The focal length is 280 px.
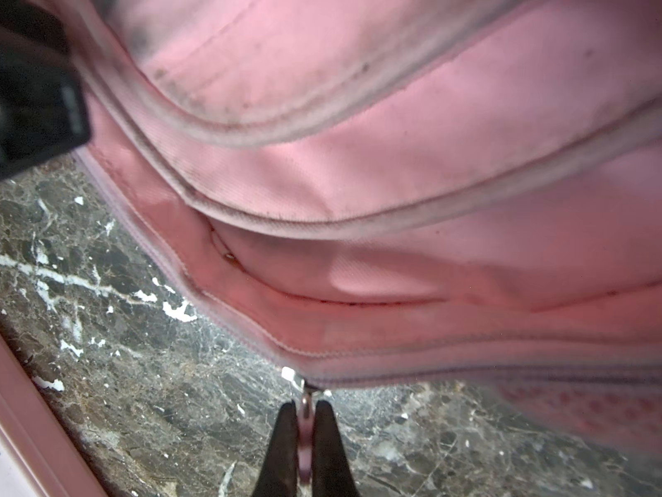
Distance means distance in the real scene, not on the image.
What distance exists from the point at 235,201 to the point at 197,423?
0.462 ft

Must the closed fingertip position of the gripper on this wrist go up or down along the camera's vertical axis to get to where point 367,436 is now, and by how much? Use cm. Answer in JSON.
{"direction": "down", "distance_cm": 3.3}

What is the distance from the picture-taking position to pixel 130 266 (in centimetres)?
14.2

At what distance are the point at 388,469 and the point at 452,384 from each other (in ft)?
0.180

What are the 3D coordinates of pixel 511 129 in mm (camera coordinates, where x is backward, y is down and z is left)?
(-75, -27, -44)

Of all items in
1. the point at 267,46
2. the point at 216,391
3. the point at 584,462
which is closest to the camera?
the point at 267,46

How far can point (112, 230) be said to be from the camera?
0.456 feet

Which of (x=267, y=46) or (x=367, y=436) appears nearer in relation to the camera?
(x=267, y=46)

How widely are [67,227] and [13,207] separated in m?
0.043

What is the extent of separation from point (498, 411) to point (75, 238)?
0.229 metres

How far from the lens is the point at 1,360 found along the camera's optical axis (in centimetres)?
16.5

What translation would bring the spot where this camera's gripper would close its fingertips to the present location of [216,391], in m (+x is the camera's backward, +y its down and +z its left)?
(-0.056, 0.022, 0.054)

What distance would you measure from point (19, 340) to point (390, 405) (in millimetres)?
251

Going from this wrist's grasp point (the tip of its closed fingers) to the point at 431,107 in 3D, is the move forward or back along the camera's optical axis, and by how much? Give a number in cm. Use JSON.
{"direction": "back", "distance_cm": 1.7}

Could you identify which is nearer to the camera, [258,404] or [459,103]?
[459,103]

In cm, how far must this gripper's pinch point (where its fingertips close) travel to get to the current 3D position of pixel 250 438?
8.2

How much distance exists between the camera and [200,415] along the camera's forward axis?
15.4 cm

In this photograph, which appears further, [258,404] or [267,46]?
[258,404]

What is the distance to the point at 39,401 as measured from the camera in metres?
0.173

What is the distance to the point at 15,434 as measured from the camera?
156 mm

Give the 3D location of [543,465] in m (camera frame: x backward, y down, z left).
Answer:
(-0.124, 0.085, -0.088)

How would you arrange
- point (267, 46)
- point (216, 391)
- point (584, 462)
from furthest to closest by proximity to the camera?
point (216, 391), point (584, 462), point (267, 46)

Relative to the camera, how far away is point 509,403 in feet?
0.399

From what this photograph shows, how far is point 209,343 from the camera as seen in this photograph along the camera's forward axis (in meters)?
0.143

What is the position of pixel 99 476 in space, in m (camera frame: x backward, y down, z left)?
(-0.185, 0.160, 0.174)

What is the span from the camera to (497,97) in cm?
7.4

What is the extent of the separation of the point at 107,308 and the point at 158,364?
1.71 inches
